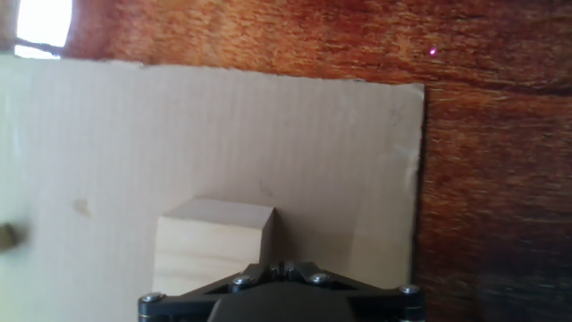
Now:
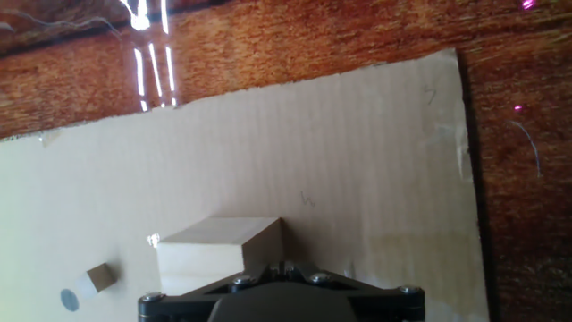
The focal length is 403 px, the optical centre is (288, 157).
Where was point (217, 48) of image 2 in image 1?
[203, 19]
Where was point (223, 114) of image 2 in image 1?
[195, 86]
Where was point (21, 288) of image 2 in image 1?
out of view
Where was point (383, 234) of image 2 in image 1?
[329, 233]
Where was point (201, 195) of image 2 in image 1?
[148, 164]
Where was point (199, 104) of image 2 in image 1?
[171, 70]
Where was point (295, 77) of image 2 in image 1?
[278, 70]
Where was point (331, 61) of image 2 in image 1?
[315, 65]
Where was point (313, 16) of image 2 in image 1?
[308, 19]
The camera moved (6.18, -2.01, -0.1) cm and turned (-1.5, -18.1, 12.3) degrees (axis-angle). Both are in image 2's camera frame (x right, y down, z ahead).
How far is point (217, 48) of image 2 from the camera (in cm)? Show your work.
In image 1: (203, 19)
Lens distortion: small
With the camera's turn undone = (203, 19) rotated by (1.5, 18.1, -12.3) degrees = (302, 18)
Disparity in x = 302 − 217 = 85 px
Pixels from centre = 302 − 288 = 14 px
Depth = (focal length × move right − pixels from centre × move ahead) / disparity = (403 × 6.18 − 14 × (-0.1)) / 85 = (2490.54 − (-1.4)) / 85 = 2491.94 / 85 = 29.3 cm
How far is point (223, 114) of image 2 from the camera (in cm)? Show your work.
In image 1: (195, 86)
Lens distortion: small
With the camera's turn undone = (195, 86) rotated by (1.5, 18.1, -12.3) degrees = (309, 85)
Disparity in x = 309 − 223 = 86 px
Pixels from centre = 309 − 288 = 21 px
Depth = (focal length × move right − pixels from centre × move ahead) / disparity = (403 × 6.18 − 21 × (-0.1)) / 86 = (2490.54 − (-2.1)) / 86 = 2492.64 / 86 = 29.0 cm
